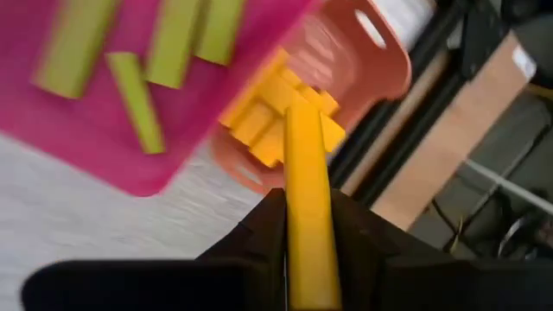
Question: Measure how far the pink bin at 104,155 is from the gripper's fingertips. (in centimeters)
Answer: Around 16.8 centimeters.

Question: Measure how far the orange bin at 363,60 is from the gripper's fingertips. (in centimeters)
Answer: Around 19.1 centimeters.

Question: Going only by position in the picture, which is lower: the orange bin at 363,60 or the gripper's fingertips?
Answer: The gripper's fingertips.

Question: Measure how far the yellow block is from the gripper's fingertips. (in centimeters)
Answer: Around 2.9 centimeters.

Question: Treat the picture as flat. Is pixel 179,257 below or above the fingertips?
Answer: Below.

